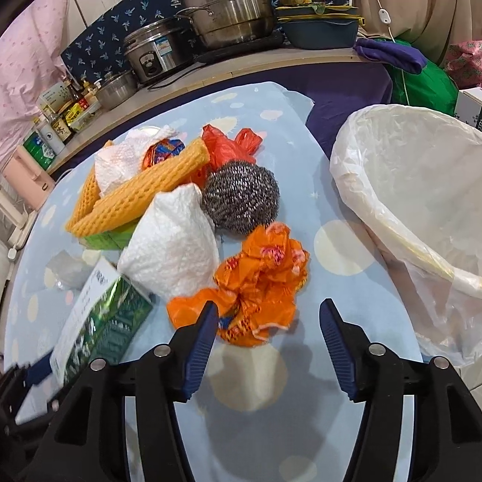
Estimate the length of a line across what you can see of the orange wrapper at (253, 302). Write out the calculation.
Actual size ≈ 5.2 cm
Edge pixels: (220, 264), (276, 328)
Size in the image = √((276 − 220)² + (328 − 264)²) = 85 px
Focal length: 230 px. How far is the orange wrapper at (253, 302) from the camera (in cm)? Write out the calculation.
Distance = focal length × actual size / size in the image = 230 × 5.2 / 85 = 14.1 cm
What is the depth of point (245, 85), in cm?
41.1
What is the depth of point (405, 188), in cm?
31.5
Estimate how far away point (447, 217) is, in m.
0.296
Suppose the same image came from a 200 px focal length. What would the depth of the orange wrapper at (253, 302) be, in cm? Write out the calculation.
Distance = focal length × actual size / size in the image = 200 × 5.2 / 85 = 12.2 cm
